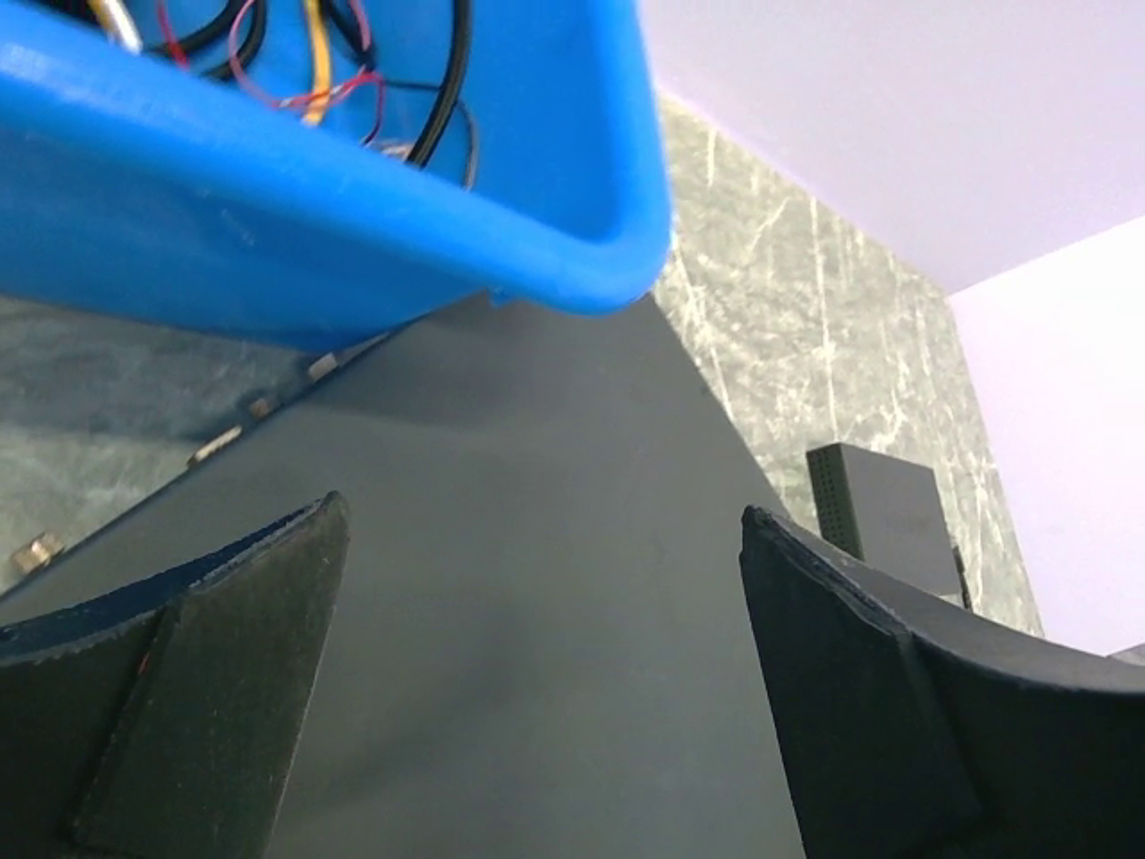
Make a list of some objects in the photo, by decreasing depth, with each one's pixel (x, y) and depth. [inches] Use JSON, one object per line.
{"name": "black box", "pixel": [882, 510], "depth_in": 18.6}
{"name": "yellow cable", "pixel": [322, 72], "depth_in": 10.7}
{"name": "black cable", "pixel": [349, 29], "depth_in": 10.5}
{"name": "red wire", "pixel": [340, 92], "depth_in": 10.4}
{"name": "black cable", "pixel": [219, 27], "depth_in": 9.6}
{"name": "black cable", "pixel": [448, 95], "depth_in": 9.1}
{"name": "black flat panel", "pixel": [541, 645], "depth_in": 8.8}
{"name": "blue plastic bin", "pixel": [133, 187], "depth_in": 5.1}

